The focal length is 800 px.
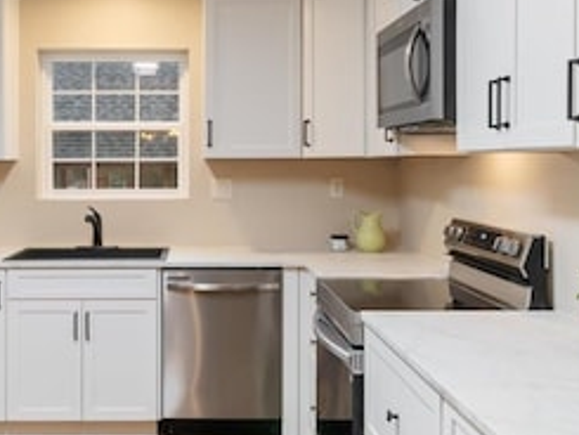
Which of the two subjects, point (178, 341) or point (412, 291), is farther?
point (178, 341)

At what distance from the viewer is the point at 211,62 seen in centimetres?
413

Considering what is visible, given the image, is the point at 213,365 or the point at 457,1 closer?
the point at 457,1

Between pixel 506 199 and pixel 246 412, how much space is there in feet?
5.38

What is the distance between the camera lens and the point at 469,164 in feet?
11.4

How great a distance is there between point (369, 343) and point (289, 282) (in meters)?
1.38

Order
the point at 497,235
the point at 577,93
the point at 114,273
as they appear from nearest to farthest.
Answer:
1. the point at 577,93
2. the point at 497,235
3. the point at 114,273

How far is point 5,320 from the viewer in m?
3.73

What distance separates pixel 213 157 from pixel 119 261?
30.7 inches

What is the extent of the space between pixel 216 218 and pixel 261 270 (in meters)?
0.77

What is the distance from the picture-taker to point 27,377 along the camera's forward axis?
148 inches

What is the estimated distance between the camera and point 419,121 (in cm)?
274

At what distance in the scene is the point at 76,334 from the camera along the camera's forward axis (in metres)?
3.79

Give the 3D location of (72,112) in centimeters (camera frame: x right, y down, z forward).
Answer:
(-127, -61, 450)

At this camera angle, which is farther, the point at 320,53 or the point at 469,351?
the point at 320,53

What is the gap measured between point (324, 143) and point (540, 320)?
185 cm

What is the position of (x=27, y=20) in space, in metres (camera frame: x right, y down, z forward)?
(-1.49, -1.12, 4.32)

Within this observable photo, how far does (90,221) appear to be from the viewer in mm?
4272

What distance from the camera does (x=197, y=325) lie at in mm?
3865

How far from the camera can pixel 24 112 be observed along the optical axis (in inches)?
171

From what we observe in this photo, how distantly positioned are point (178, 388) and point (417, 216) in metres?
1.49

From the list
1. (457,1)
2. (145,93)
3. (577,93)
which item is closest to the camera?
(577,93)

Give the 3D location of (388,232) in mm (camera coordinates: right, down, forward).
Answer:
(521, 76, 4578)
